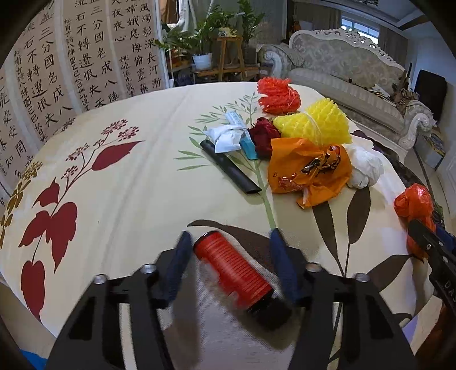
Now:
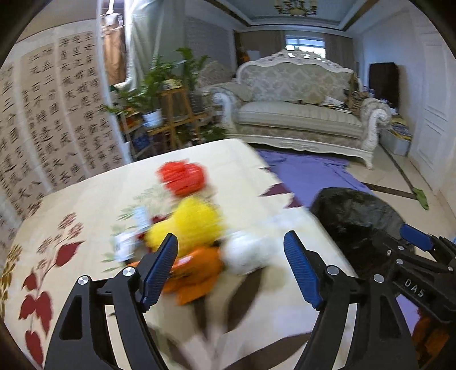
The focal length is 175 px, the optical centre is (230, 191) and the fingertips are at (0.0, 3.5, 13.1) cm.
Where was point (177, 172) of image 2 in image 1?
[277, 88]
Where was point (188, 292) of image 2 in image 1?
[317, 192]
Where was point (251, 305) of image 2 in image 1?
[367, 219]
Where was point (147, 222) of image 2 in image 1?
[244, 124]
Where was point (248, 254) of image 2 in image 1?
[371, 165]
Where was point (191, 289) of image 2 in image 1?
[319, 189]
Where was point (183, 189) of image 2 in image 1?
[281, 105]
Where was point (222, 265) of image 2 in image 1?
[350, 170]
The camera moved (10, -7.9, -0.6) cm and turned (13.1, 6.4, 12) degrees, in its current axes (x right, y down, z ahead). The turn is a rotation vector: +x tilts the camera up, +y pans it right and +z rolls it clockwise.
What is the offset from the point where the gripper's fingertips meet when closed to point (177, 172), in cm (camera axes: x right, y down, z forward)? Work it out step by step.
Match in image 1: (277, 88)
Lens distortion: too large to triangulate
Depth: about 26.3 cm
Right of the camera = (x - centre x) * depth / focal length = (177 - 230) * 26.3 / 175 = -8.0 cm
Down from the camera = (y - centre y) * depth / focal length = (172 - 191) * 26.3 / 175 = -2.9 cm
Offset = (right, down, depth) - fingertips = (-8.0, -2.9, 26.3) - (0.0, 3.5, 13.1) = (-8.0, -6.4, 13.2) cm
Would closing now pinch that exact spot? no
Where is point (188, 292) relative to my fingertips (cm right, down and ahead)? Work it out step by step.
Match in image 1: (317, 192)
Lens distortion: too large to triangulate
Depth: about 14.2 cm
Right of the camera: about -3.9 cm
Down from the camera: about 9.6 cm
Offset = (right, down, depth) - fingertips = (-3.9, 9.6, 14.2) - (0.0, 3.5, 13.1) = (-3.9, 6.1, 1.1) cm
Would closing now pinch that exact spot? no
